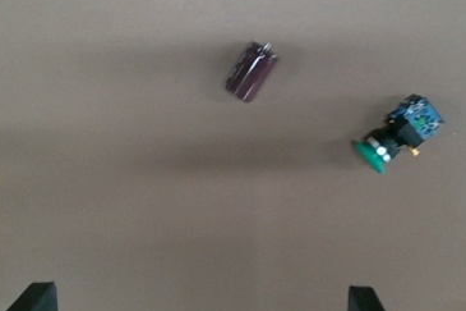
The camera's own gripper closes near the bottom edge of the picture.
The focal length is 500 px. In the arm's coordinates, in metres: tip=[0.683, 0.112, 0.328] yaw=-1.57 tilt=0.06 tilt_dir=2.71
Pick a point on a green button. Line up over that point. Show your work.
Green button: at (396, 136)
Where the gripper would land: (233, 119)
Error right in the picture: about 0.154 m
Error up in the picture: about -0.014 m
Picture right, in the arm's axes = (cos(yaw), sin(yaw)) = (cos(-1.57), sin(-1.57)) = (0.001, -1.000)
Picture up, in the arm's axes = (-sin(yaw), cos(yaw)) = (1.000, 0.001)
Move = error right * picture right + error up * picture up = 0.154 * (0.001, -1.000) + (-0.014) * (1.000, 0.001) = (-0.014, -0.154) m
New position = tip + move = (0.683, 0.112) + (-0.014, -0.154) = (0.669, -0.042) m
Length of the move = sqrt((-0.014)^2 + (-0.154)^2) = 0.155 m
Lined up before moving (within 0.02 m)? 0.155 >= 0.02, so no
